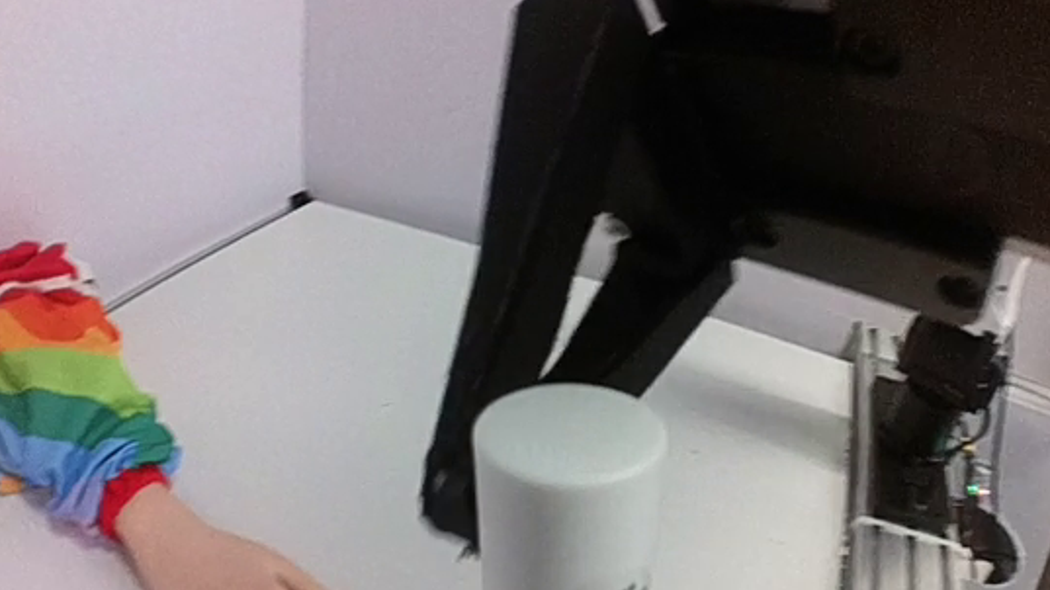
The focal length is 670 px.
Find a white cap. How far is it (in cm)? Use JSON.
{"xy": [569, 456], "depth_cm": 5.9}
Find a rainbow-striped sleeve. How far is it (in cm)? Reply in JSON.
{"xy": [57, 419], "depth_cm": 35.2}
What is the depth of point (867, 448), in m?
0.529
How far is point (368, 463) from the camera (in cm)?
46.5
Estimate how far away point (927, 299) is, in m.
0.103
